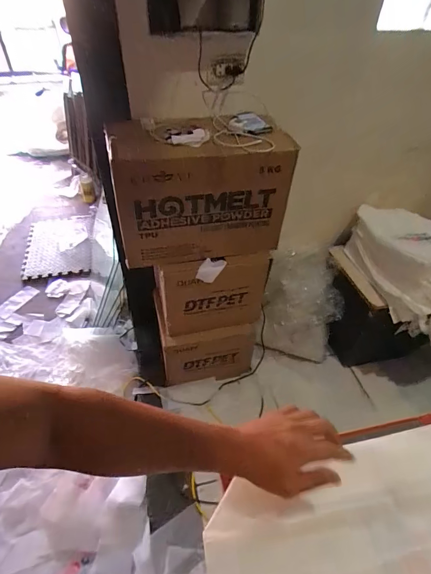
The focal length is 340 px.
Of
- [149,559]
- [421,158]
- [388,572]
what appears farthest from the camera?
[421,158]

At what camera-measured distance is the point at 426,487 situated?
484mm

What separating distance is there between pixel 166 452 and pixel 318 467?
0.195m

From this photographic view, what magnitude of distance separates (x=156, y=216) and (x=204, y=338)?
559 mm

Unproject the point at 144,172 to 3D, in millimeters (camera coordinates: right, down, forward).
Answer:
(-188, -301, 900)

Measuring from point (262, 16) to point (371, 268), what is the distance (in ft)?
3.205

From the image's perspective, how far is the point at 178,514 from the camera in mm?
1181

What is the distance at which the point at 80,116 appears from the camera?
2.431 m

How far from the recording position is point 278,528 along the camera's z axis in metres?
0.446

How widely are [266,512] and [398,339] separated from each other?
1300mm

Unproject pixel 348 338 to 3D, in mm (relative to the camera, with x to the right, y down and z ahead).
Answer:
(612, 236, 1578)

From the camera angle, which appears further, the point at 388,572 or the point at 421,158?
the point at 421,158

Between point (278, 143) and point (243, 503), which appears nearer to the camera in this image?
point (243, 503)

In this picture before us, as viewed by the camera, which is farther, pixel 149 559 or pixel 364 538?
pixel 149 559

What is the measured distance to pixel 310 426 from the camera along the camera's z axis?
18.04 inches

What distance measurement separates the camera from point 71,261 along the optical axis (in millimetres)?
2194

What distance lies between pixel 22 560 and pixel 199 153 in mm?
1415

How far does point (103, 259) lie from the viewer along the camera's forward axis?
2210 mm

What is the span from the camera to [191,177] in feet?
3.138

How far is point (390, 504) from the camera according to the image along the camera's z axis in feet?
1.546

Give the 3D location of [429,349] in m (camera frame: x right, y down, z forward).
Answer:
(1.120, 0.327, 1.789)

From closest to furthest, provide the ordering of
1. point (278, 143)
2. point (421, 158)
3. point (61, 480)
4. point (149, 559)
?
point (278, 143) → point (149, 559) → point (61, 480) → point (421, 158)

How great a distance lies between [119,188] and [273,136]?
0.458 metres
